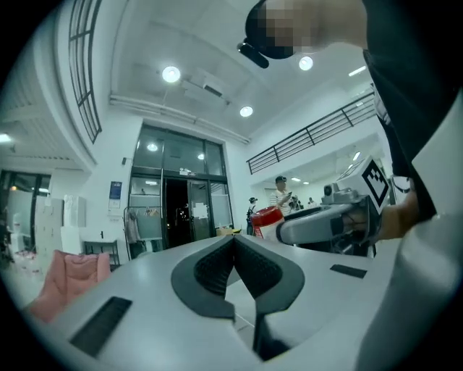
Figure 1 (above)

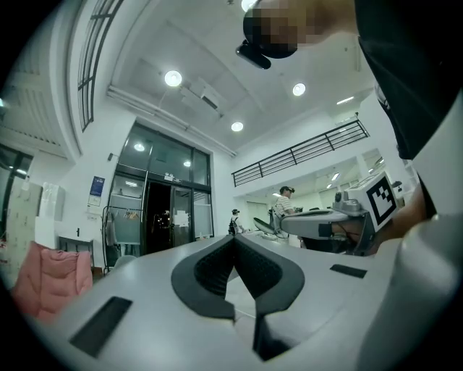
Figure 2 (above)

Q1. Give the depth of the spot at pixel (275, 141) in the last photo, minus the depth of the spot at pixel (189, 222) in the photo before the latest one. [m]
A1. 1.52 m

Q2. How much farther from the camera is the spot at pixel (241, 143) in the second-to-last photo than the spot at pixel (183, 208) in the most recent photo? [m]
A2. 2.27 m

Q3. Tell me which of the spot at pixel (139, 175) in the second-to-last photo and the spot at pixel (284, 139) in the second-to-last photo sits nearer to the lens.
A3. the spot at pixel (139, 175) in the second-to-last photo

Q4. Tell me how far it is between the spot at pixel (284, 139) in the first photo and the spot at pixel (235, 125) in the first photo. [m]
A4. 2.92 m

